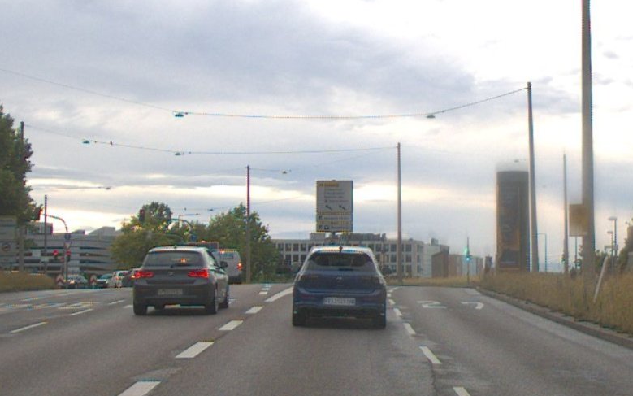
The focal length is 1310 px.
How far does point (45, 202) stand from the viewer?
75.6m

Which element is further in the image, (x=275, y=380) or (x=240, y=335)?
(x=240, y=335)

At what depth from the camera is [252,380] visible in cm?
1363

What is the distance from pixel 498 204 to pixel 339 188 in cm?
1968

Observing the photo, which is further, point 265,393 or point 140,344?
point 140,344

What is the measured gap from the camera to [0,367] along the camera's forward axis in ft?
50.2

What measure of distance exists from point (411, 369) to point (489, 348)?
12.3 ft

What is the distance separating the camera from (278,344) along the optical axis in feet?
61.1

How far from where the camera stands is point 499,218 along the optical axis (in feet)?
188

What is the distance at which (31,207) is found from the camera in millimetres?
74879

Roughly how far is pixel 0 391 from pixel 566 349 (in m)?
8.59

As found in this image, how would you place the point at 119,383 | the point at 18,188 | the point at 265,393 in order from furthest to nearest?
1. the point at 18,188
2. the point at 119,383
3. the point at 265,393

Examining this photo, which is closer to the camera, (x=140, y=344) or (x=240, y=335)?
(x=140, y=344)

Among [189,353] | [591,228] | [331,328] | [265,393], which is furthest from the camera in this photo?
[591,228]

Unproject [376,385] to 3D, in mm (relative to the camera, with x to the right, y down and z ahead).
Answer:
(607, 1803, 13179)

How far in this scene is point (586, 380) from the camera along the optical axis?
1403 cm

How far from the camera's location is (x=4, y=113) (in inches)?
2966

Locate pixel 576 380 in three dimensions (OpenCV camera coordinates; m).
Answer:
(2.78, 1.86, 13.86)

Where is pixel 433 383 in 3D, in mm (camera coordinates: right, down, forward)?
(1231, 1854, 13676)

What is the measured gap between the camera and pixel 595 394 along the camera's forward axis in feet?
41.1

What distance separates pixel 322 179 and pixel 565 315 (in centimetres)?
4971

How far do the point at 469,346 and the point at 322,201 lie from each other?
5705cm

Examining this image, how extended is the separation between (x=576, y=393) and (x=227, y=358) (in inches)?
201
